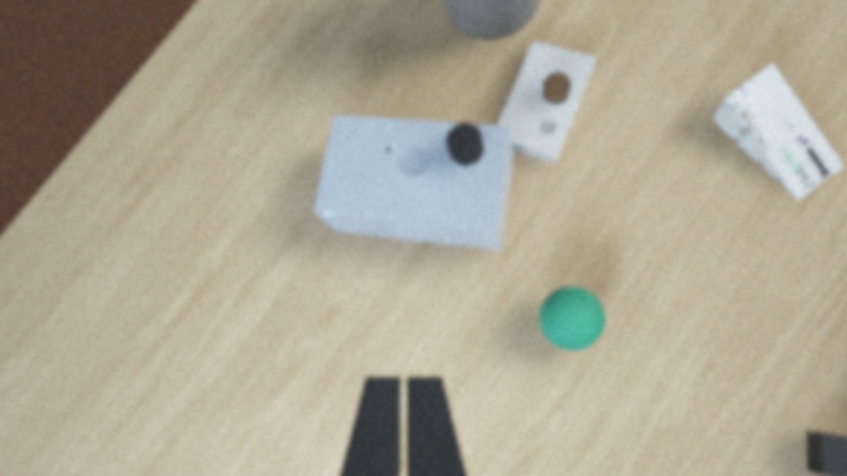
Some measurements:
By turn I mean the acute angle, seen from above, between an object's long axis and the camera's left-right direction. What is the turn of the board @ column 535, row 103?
About 66 degrees.
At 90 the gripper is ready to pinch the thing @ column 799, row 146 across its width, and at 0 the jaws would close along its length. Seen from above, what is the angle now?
About 55 degrees.
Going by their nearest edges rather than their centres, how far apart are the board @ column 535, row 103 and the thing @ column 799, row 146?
About 103mm.
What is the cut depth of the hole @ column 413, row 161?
About 5mm.
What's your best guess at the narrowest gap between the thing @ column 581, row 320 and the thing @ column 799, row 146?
About 169mm.
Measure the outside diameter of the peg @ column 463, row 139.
About 28mm.
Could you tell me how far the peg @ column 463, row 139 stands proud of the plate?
About 20mm.
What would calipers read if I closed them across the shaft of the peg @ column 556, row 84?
About 23mm.
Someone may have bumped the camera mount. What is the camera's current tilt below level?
About 72 degrees.
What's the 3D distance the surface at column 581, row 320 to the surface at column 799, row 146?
About 218mm.
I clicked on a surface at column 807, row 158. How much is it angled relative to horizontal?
About 23 degrees.
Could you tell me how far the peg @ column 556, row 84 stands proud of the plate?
About 15mm.
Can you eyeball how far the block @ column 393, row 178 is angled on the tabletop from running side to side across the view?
About 9 degrees.
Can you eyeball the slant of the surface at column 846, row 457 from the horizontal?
About 0 degrees.
